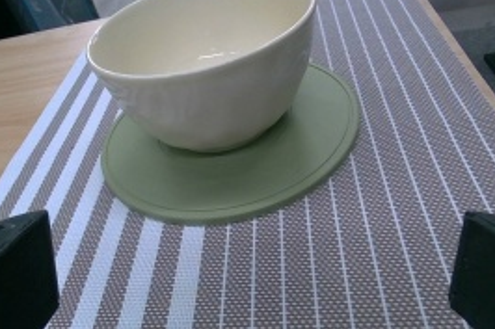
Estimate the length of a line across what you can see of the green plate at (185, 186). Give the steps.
Physical size ≈ 14.4 cm
Edge pixels: (110, 186), (357, 121)
Size in pixels = sqrt((357 - 110)^2 + (186 - 121)^2) = 255 px
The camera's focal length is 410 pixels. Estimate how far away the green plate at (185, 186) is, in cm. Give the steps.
Distance from the camera = focal length * physical size / size in pixels = 410 * 14.4 / 255 = 23.2 cm
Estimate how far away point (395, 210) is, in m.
0.184
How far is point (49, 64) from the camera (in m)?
0.394
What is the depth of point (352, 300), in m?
0.159
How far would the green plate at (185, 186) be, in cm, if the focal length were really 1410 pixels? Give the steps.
Distance from the camera = focal length * physical size / size in pixels = 1410 * 14.4 / 255 = 79.6 cm
